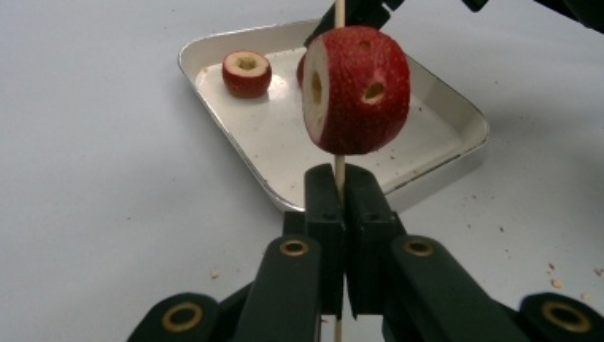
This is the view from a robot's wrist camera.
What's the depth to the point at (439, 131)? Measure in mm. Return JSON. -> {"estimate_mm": 220}
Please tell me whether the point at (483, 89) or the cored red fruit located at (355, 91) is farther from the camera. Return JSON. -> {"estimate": "point at (483, 89)"}
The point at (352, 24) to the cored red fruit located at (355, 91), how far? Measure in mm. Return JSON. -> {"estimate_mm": 114}
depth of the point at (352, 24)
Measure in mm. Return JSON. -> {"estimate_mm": 170}
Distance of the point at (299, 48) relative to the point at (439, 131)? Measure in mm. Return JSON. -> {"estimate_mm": 118}
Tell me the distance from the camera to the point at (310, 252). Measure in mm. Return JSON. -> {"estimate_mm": 68}
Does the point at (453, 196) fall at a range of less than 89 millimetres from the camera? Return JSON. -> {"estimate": false}
